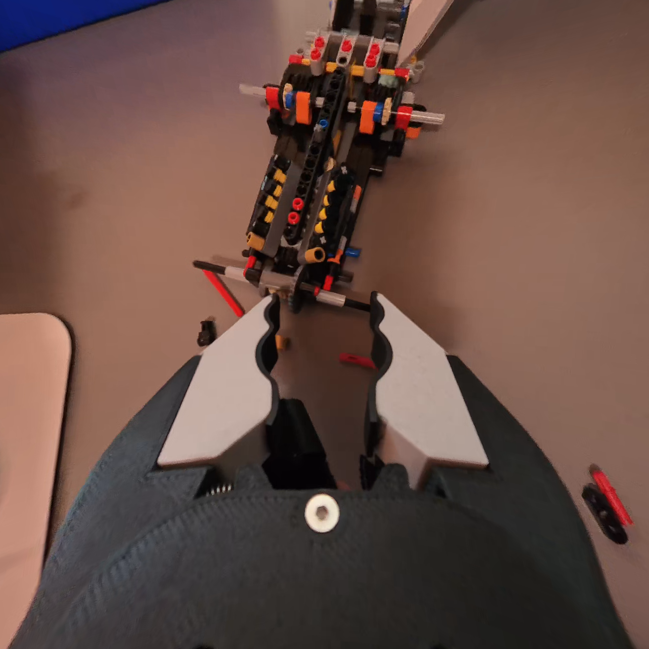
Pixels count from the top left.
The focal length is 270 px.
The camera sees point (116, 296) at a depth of 19 centimetres.
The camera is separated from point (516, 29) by 18 centimetres.
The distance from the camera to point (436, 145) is 17 centimetres.
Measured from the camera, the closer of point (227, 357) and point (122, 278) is point (227, 357).
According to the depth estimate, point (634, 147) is 16 centimetres from the camera.
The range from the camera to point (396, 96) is 16 centimetres.
